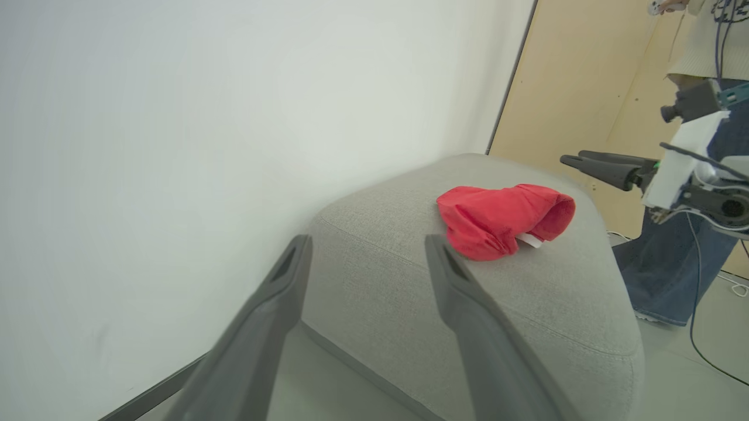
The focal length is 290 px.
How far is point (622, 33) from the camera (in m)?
1.223
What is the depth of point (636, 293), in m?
0.849
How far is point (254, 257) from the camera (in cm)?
54.9
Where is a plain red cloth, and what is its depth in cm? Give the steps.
Position in the image: (487, 215)
Opposite edges: (447, 224), (571, 219)
Span in the image = √((571 - 447)² + (224 - 219)²) = 124 px
Physical span ≈ 16.8 cm
Depth = focal length × physical span / span in the image = 290 × 16.8 / 124 = 39.3 cm
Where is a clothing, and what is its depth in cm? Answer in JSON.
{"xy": [656, 259], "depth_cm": 82.3}
